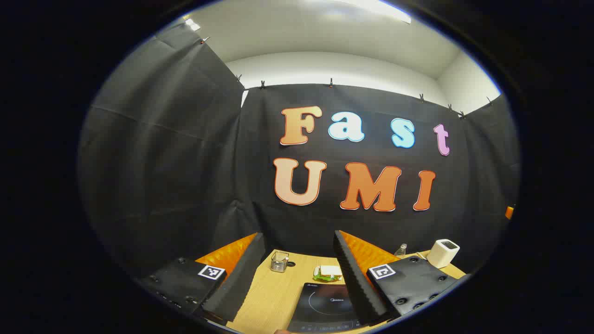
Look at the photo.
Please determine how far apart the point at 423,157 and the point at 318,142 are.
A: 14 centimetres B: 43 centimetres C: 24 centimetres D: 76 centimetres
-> D: 76 centimetres
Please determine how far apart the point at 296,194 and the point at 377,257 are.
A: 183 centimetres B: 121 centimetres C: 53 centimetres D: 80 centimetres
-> D: 80 centimetres
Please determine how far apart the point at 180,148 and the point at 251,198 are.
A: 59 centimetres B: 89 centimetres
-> A: 59 centimetres
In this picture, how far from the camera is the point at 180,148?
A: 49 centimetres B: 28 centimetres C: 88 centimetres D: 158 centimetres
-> A: 49 centimetres
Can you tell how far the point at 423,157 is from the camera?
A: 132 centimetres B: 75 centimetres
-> B: 75 centimetres
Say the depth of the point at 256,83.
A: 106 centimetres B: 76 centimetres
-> A: 106 centimetres
